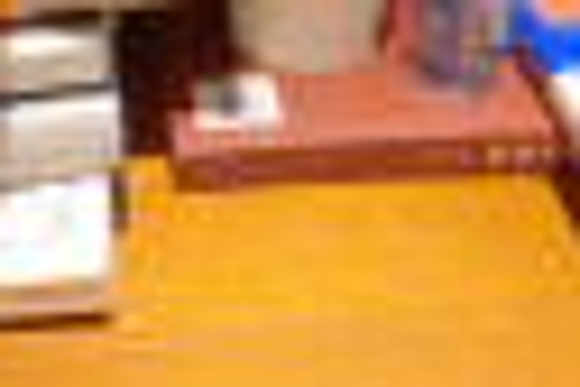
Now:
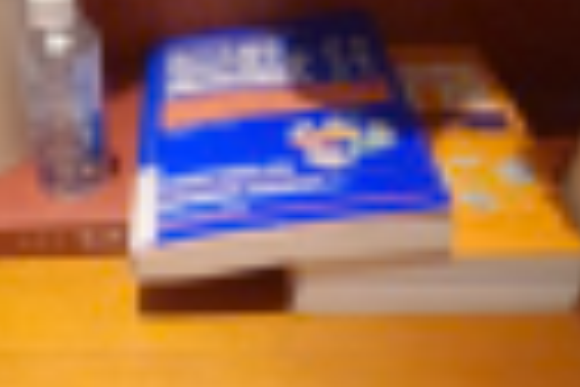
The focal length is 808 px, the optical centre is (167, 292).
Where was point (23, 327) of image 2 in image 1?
[462, 271]
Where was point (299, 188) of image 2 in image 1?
out of view
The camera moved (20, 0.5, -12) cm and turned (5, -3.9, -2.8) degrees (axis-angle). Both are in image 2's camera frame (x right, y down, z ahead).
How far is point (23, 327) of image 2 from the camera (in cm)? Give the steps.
Match in image 1: (462, 271)
Lens distortion: too large to triangulate
Estimated depth ≈ 39.6 cm
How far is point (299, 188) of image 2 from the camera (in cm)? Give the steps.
Match in image 1: out of view, so can't triangulate
Estimated depth ≈ 37.3 cm
